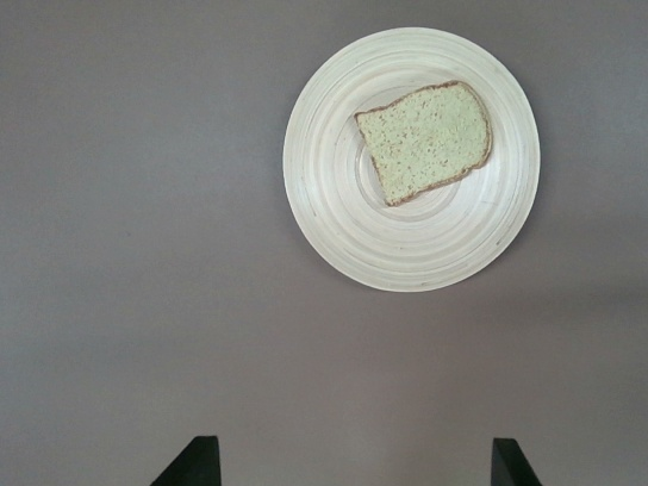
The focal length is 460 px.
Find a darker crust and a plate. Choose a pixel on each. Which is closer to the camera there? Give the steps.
Darker crust: at (454, 82), depth: about 51.8 cm
Plate: at (422, 244), depth: about 58.1 cm
Comparison: 51.8 < 58.1
Closer to the camera: darker crust
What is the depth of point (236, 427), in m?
0.687
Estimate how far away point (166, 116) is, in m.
0.589
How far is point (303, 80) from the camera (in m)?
0.570
